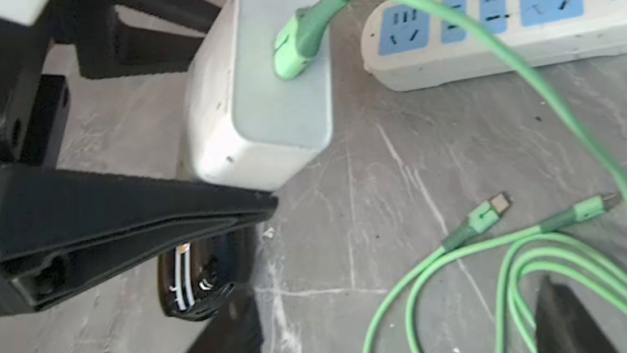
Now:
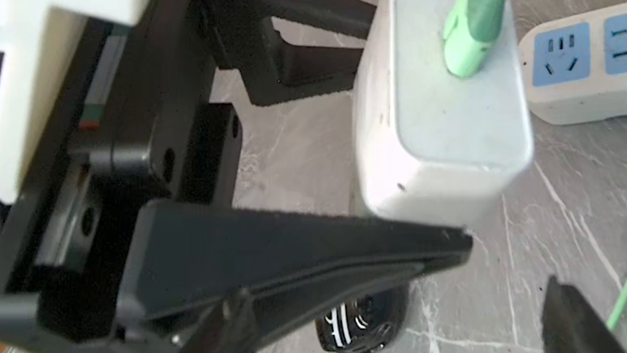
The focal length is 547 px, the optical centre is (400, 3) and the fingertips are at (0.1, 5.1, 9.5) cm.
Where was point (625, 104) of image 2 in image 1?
[456, 70]
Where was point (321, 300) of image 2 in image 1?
[151, 246]
